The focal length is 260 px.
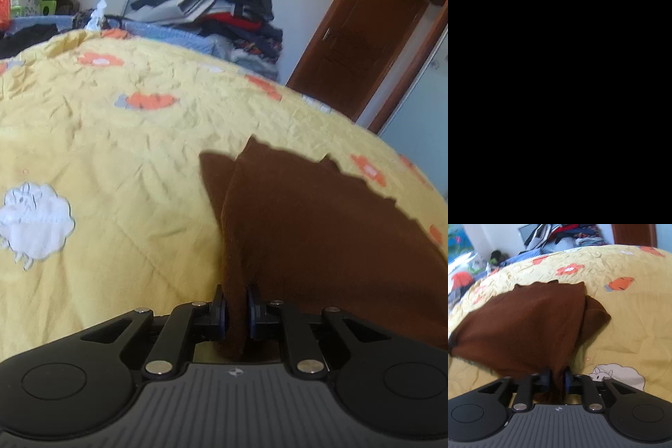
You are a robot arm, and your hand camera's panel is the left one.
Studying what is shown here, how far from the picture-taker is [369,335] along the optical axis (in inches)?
2.90

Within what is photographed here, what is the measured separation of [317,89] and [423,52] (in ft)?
4.27

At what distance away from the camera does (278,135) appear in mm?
382

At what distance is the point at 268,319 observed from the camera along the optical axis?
0.10 metres

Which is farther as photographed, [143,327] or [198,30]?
[198,30]

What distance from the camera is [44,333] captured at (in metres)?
0.10

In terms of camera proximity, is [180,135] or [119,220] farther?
[180,135]

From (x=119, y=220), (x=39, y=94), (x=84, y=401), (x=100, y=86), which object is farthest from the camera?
(x=100, y=86)

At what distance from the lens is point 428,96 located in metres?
1.00

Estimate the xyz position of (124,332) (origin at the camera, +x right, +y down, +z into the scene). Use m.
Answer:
(-0.034, 0.036, 0.076)

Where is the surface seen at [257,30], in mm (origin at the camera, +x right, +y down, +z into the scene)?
(233, -1499, 1573)

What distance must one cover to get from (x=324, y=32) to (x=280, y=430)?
271.3 centimetres

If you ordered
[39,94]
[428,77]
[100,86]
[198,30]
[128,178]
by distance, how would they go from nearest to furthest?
[128,178] < [39,94] < [100,86] < [428,77] < [198,30]

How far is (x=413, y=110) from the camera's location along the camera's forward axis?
1135mm

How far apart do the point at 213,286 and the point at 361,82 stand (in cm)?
285.3

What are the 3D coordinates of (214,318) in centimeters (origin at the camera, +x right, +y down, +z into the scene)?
(-0.4, 3.8, 10.0)

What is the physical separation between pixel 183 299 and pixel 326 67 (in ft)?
8.78

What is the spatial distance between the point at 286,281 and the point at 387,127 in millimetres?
1698

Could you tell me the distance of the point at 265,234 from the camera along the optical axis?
20.2 cm

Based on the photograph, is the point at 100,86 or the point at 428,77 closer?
the point at 100,86

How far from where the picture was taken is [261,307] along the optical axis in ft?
0.35

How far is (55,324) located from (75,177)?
120mm

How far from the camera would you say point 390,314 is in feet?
0.61
